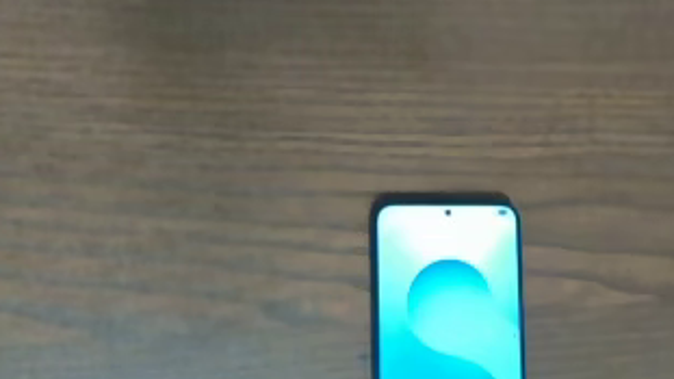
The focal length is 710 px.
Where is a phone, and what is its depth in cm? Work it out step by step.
Position in the image: (445, 234)
Edges: (374, 366), (524, 362)
Span in the image = √((524 − 374)² + (366 − 362)²) = 150 px
Actual span ≈ 7.5 cm
Depth = focal length × actual span / span in the image = 710 × 7.5 / 150 = 35.5 cm
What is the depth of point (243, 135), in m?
0.338
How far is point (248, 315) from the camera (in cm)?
33.0
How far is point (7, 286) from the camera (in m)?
0.313
